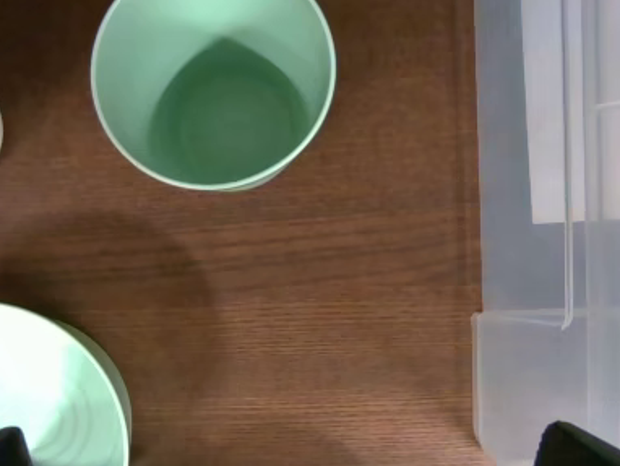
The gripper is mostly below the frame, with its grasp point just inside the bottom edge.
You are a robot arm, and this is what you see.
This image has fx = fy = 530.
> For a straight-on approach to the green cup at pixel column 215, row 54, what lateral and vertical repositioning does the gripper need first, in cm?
left: 3.2 centimeters / up: 5.5 centimeters
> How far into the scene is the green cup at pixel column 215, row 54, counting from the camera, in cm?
22.9 centimeters
